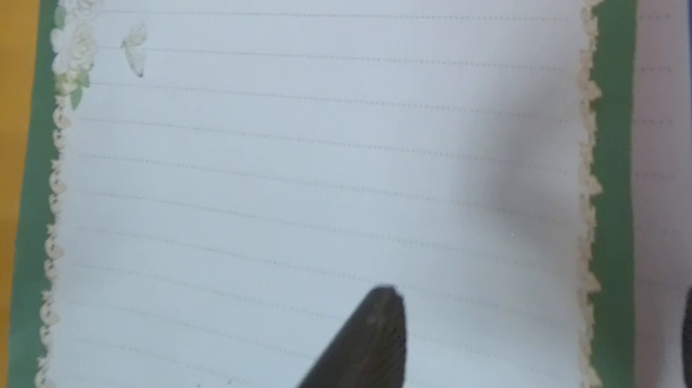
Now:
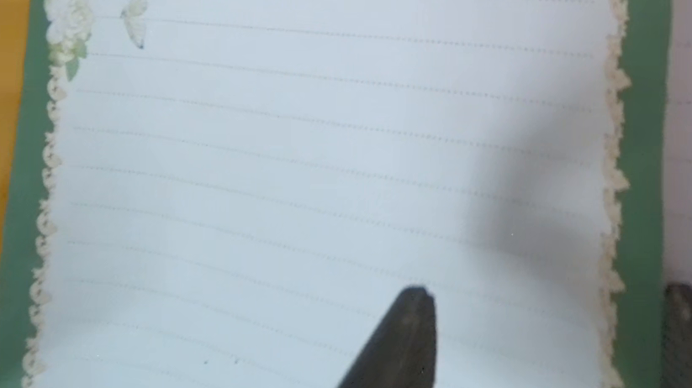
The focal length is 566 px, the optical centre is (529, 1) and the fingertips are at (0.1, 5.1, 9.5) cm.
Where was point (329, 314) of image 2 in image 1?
[324, 326]
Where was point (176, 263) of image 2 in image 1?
[175, 286]
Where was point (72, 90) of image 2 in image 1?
[76, 118]
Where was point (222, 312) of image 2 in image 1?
[225, 329]
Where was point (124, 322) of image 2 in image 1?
[127, 346]
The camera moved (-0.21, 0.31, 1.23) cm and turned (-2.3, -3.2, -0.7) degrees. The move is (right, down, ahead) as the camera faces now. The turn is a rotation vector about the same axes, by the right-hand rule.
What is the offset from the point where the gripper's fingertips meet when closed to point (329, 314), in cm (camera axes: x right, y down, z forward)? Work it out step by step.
Match in image 1: (324, 326)
Lens distortion: small, but non-square pixels can throw off triangulation
Depth ≈ 11.9 cm
Right of the camera ≈ -4.2 cm
Down from the camera ≈ 6.2 cm
From the fingertips = (right, down, depth) - fingertips = (-4.2, 6.2, 11.9) - (0.1, 5.1, 9.5) = (-4.3, 1.1, 2.4) cm
Would the fingertips close on that exact spot? no
